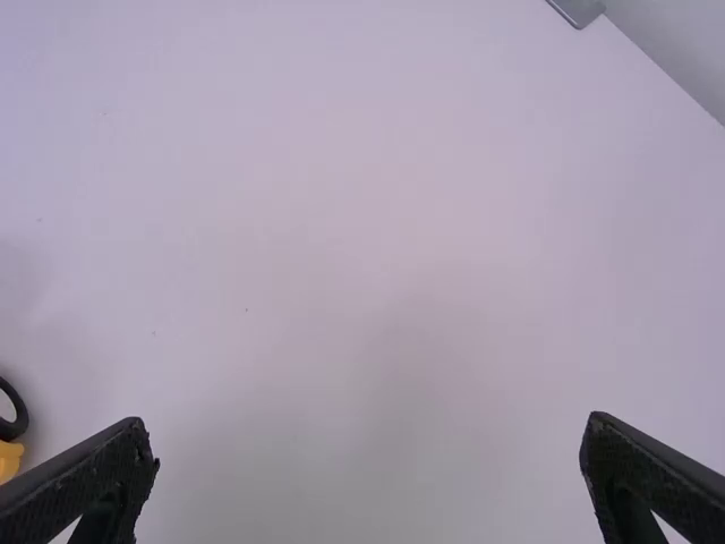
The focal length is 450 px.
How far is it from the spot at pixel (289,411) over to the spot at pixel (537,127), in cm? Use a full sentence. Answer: The Euclidean distance from the spot at pixel (289,411) to the spot at pixel (537,127) measures 21 centimeters.
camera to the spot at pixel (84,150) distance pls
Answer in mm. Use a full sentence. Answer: The spot at pixel (84,150) sits 194 millimeters from the camera.
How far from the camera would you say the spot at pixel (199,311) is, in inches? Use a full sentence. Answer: The distance from the camera to the spot at pixel (199,311) is 7 inches.
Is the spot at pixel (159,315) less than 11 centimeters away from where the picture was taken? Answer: no
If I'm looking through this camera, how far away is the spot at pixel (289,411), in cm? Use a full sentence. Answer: In camera coordinates, the spot at pixel (289,411) has a depth of 18 centimeters.
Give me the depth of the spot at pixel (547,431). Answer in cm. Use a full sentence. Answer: Measured from the camera, the spot at pixel (547,431) is 20 centimeters away.
